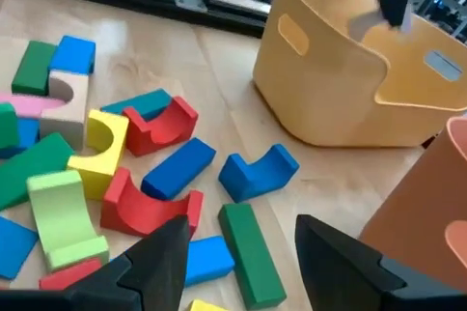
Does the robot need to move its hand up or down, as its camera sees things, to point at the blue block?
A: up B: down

B

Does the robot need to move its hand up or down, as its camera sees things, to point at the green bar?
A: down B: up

A

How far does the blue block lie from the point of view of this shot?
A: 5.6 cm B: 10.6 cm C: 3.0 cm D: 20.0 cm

D

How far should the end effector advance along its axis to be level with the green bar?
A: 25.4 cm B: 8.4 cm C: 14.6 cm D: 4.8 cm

B

